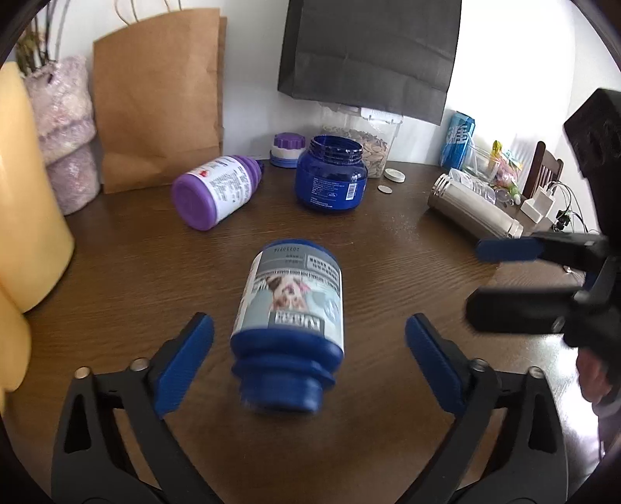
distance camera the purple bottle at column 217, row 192 21.1 cm
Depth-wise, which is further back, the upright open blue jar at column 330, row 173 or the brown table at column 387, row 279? The upright open blue jar
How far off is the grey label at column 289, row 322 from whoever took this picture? 10.6 cm
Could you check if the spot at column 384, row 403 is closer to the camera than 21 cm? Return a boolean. True
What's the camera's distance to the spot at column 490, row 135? 51.5 cm
